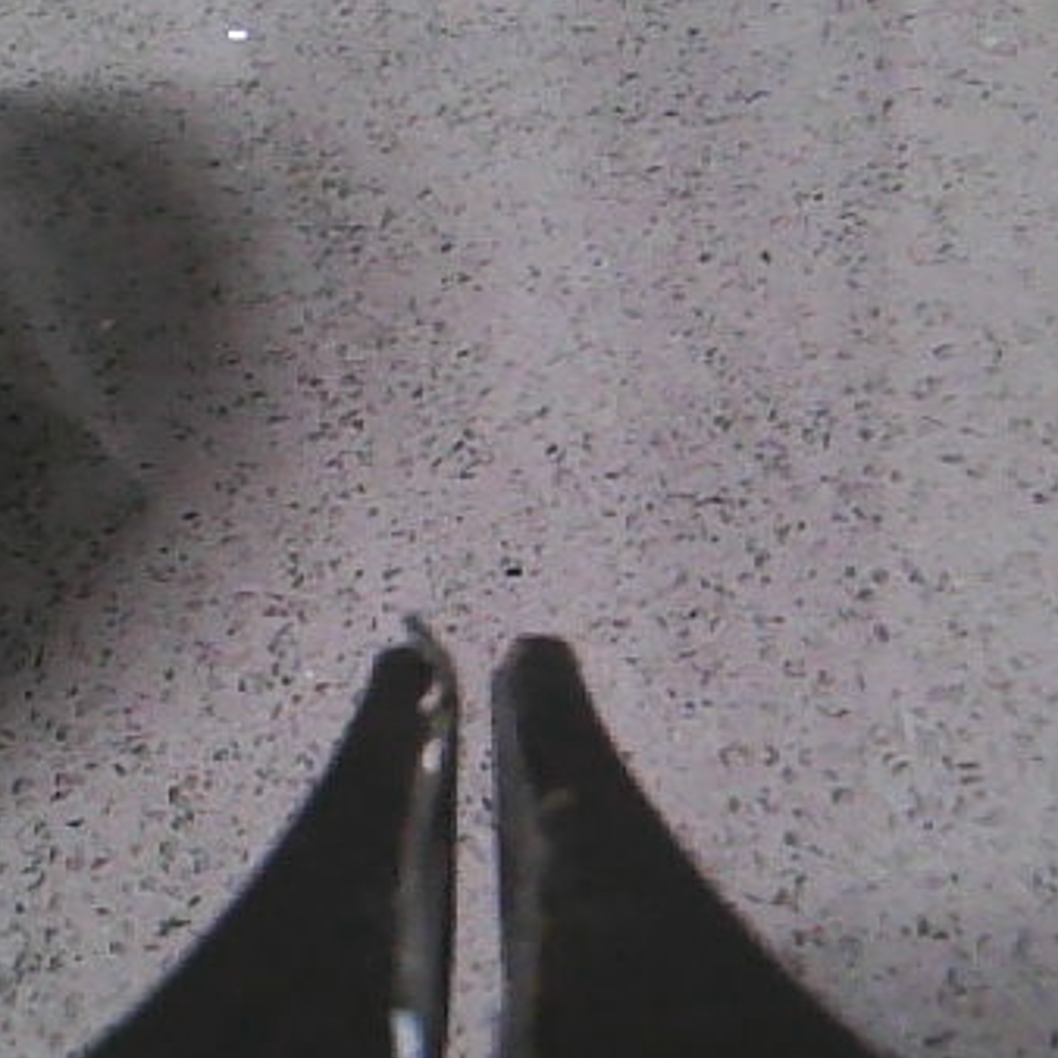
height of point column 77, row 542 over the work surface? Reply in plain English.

Measured up from the work surface, point column 77, row 542 is at 0.0 centimetres.

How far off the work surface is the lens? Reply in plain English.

The camera is 20.2 centimetres above the work surface.

